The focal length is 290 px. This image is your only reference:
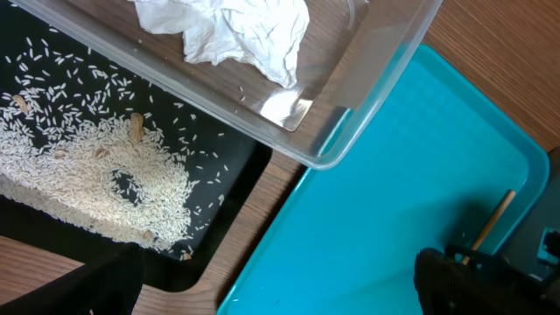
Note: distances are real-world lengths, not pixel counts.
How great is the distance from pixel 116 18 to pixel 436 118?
350mm

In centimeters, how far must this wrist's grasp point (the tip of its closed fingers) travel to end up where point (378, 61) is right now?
19.9

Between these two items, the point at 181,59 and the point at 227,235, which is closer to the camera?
the point at 181,59

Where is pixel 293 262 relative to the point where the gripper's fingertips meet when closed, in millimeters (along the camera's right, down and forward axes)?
(16, 91, 246)

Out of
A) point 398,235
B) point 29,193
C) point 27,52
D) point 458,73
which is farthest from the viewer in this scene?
point 398,235

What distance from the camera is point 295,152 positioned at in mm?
211

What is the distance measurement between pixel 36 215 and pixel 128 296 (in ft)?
0.862

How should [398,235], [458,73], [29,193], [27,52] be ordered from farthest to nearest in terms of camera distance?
[398,235]
[458,73]
[29,193]
[27,52]

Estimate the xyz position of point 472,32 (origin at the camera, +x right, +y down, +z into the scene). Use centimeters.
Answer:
(22.2, -14.6, 32.5)

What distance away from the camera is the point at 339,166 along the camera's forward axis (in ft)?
1.065

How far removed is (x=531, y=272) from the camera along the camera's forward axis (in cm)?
35.8

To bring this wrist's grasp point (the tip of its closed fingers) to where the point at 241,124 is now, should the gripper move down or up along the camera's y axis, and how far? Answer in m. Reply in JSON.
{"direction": "up", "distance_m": 0.057}

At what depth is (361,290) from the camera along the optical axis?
37.1 centimetres

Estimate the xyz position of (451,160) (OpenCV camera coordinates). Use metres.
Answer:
(0.215, 0.002, 0.355)

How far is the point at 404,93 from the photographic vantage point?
32.0cm

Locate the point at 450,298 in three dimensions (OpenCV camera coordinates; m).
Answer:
(0.047, 0.039, 0.078)

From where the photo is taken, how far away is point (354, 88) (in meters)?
0.252

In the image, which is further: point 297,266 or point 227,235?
point 297,266

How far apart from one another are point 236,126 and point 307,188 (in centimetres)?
15.1

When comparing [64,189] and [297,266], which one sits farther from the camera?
[297,266]

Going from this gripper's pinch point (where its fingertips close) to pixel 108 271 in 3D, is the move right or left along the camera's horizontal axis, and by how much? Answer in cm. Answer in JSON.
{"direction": "left", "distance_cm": 4.6}

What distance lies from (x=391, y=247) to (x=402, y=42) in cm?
25.7

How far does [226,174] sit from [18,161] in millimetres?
188

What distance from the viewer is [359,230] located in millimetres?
349

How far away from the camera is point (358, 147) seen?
1.063 ft

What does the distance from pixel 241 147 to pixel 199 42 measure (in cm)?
10.7

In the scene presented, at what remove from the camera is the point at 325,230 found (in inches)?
13.38
